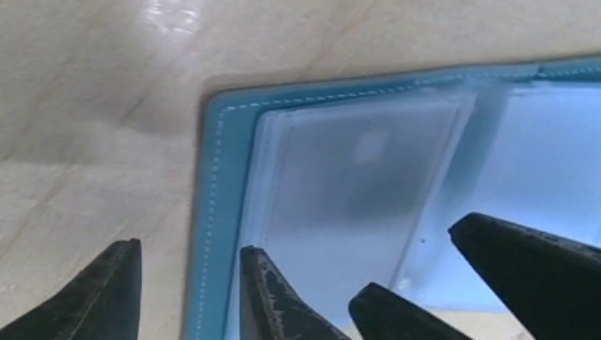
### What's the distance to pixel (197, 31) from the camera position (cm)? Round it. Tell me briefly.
Looking through the camera, pixel (197, 31) is about 15 cm away.

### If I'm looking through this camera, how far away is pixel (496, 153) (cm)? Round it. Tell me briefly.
The distance from the camera to pixel (496, 153) is 21 cm.

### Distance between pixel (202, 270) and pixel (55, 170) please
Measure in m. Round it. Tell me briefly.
distance from pixel (202, 270) to pixel (55, 170) is roughly 0.06 m

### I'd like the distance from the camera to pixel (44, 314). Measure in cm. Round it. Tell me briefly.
Relative to the camera, pixel (44, 314) sits at a depth of 9 cm.

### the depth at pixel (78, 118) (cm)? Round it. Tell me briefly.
The depth of pixel (78, 118) is 15 cm.

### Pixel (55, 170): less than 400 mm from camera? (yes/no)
Yes

